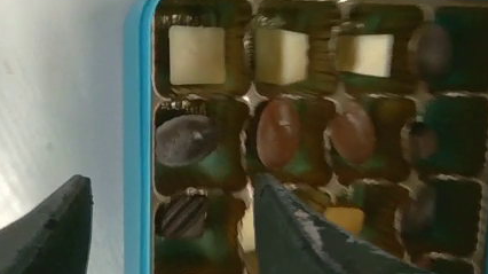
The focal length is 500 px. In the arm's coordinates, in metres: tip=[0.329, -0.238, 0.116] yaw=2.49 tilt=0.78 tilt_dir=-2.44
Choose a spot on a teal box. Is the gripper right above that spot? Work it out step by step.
Teal box: pixel (239, 45)
Where the gripper would land: (150, 156)
Offset right in the image ≈ 0.044 m
Offset up in the image ≈ 0.043 m
Image right, in the arm's axes = (cos(yaw), sin(yaw)) = (cos(2.49), sin(2.49)) = (-0.795, 0.606)
Image up, in the arm's axes = (-sin(yaw), cos(yaw)) = (-0.606, -0.795)
Move = offset right * image right + offset up * image up = 0.044 * (-0.795, 0.606) + 0.043 * (-0.606, -0.795) = (-0.061, -0.008) m
Goal = tip + move = (0.329, -0.238) + (-0.061, -0.008) = (0.268, -0.246) m
Distance to move = sqrt((-0.061)^2 + (-0.008)^2) = 0.062 m
Lined up (within 0.02 m)? 0.062 >= 0.02, so no
